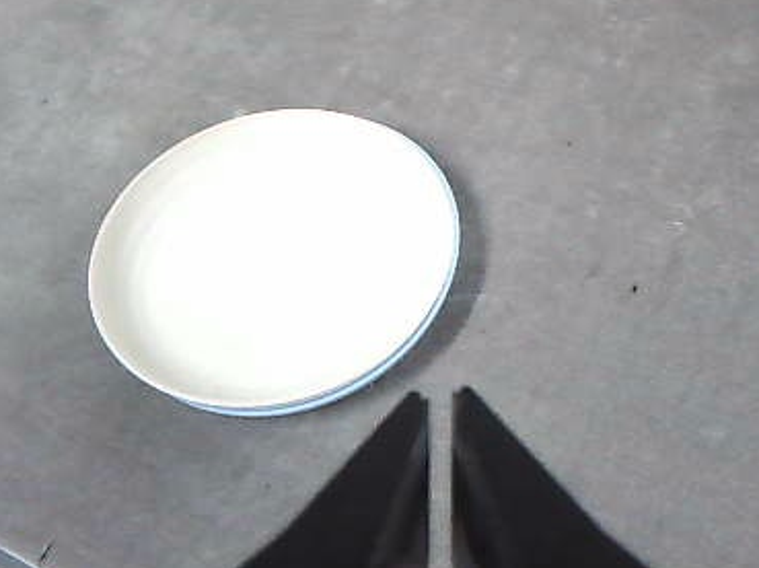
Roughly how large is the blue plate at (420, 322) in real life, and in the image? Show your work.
Actual size ≈ 21.6 cm
Edges: (89, 263), (457, 263)
Apparent size = 457 - 89 = 368 px
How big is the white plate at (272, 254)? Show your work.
Actual size ≈ 21.6 cm
Edges: (89, 263), (457, 263)
Apparent size = 457 - 89 = 368 px
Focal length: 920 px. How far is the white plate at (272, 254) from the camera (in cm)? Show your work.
Depth = focal length * actual size / apparent size = 920 * 21.6 / 368 = 54.0 cm
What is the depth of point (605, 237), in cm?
52.0
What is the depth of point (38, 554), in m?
0.47
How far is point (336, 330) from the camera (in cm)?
50.2
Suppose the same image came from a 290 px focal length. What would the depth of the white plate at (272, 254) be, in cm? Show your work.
Depth = focal length * actual size / apparent size = 290 * 21.6 / 368 = 17.0 cm
